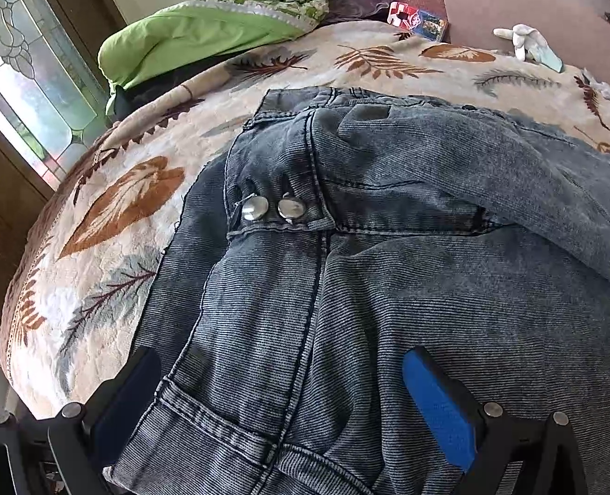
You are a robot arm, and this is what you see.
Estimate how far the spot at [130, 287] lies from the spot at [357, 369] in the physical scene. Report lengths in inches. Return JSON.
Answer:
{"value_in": 6.6}
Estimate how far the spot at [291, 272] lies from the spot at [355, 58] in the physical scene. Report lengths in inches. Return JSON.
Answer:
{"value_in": 14.0}
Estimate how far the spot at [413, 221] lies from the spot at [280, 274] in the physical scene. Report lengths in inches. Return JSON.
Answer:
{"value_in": 3.2}
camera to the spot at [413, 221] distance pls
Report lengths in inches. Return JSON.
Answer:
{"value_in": 6.1}
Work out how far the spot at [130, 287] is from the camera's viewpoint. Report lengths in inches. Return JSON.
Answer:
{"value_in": 7.0}
